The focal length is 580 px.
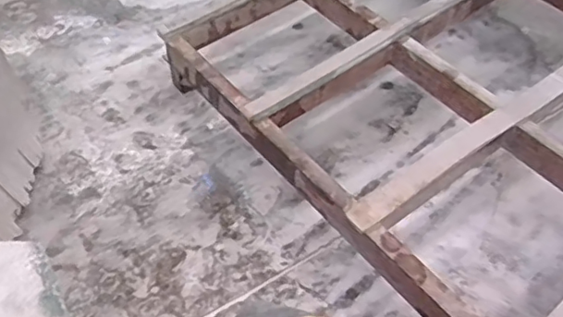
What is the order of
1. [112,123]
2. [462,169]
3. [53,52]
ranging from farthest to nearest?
[53,52], [112,123], [462,169]

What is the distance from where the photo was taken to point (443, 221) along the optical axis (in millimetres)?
1331

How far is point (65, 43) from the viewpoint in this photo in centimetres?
166.0

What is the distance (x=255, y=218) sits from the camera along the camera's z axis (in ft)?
4.33

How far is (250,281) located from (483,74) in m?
0.90

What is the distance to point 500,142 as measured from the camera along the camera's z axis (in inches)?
52.50

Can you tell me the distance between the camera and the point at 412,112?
1528mm

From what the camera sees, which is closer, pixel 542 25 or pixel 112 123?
pixel 112 123

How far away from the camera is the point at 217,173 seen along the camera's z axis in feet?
4.57

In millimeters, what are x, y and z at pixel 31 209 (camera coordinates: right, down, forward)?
(-580, 118, 1304)

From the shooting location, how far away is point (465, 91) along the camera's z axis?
1.34 m

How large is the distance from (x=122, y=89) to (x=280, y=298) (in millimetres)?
737

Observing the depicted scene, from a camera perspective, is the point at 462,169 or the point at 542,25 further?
the point at 542,25

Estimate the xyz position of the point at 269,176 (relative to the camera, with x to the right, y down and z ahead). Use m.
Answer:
(-0.033, 0.044, 1.373)

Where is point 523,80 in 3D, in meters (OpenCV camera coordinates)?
(0.659, -0.213, 1.650)

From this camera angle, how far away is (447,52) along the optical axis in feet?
5.40

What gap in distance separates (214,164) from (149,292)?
361 millimetres

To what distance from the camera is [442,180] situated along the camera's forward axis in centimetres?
125.7

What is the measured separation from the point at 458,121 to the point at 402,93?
0.17 meters

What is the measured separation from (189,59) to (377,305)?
701 millimetres

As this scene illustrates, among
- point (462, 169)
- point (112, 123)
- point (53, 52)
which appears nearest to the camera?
point (462, 169)

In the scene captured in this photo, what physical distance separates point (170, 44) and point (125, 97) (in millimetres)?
237
